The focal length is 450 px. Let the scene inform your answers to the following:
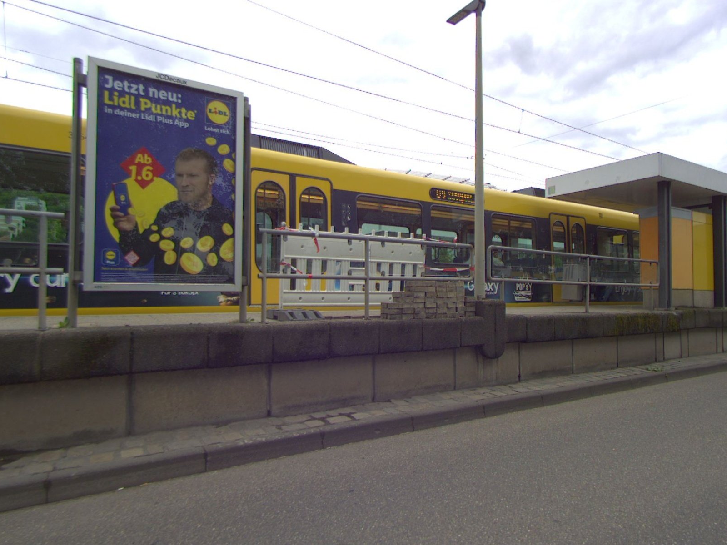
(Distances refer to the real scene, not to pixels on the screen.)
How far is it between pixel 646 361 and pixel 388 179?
206 inches

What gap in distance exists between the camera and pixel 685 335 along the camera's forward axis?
8832mm

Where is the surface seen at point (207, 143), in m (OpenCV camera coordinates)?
(-1.45, -1.15, 4.11)

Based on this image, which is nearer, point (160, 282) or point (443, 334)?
point (160, 282)

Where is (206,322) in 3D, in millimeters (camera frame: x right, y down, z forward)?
(-1368, 418, 3848)

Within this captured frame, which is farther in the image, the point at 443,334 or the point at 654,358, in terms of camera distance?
the point at 654,358

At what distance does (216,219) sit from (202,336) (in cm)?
105

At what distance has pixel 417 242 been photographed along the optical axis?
6114mm

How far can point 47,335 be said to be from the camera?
3242 mm

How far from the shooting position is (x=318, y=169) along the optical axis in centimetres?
746

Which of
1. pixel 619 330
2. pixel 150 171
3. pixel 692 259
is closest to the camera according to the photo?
pixel 150 171

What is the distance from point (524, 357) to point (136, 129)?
5.39 m

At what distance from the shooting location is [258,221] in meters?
4.40

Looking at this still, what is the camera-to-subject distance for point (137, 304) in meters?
5.93

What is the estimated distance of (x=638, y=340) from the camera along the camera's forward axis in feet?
26.0

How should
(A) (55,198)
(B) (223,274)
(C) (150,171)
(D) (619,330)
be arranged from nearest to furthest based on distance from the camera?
(A) (55,198)
(C) (150,171)
(B) (223,274)
(D) (619,330)

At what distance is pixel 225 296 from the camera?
644cm

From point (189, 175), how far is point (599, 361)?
21.8 ft

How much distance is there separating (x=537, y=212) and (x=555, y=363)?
189 inches

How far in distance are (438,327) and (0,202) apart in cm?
430

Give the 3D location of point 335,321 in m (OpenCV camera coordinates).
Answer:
(-0.29, 0.48, 4.55)

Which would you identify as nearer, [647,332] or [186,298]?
[186,298]

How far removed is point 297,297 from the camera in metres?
5.45
